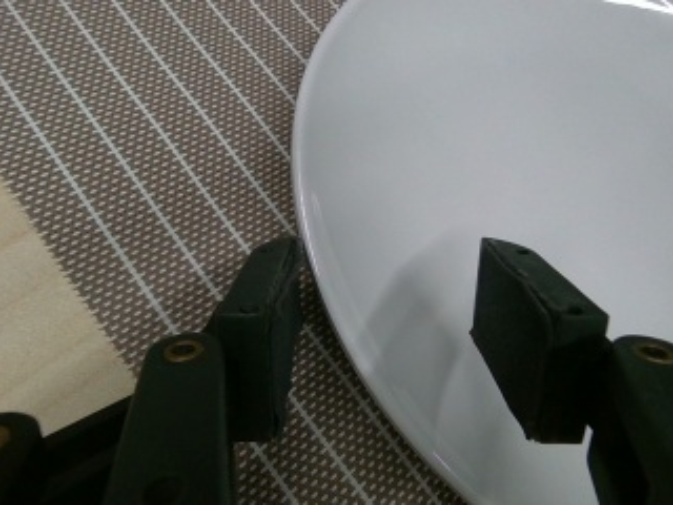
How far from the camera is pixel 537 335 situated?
71mm

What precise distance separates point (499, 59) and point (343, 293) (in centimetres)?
10.6

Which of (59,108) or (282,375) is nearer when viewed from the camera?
(282,375)

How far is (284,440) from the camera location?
106mm

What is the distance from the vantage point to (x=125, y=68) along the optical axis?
13.2 centimetres

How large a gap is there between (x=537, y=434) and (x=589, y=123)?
0.408 feet

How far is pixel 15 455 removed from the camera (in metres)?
0.054

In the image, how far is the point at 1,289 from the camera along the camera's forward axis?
105mm

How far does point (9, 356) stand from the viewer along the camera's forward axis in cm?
10.0

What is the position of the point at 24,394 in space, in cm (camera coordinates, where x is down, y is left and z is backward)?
(3.0, 6.6, -9.8)

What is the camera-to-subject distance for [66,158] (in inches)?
4.67

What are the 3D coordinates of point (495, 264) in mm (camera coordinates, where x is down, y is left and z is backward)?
(2, -30, -85)

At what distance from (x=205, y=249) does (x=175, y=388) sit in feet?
0.200

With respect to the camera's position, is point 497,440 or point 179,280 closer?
point 497,440

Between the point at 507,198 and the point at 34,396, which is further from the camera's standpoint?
the point at 507,198

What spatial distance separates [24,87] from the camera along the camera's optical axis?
12.4 centimetres

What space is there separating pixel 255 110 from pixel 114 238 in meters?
0.054
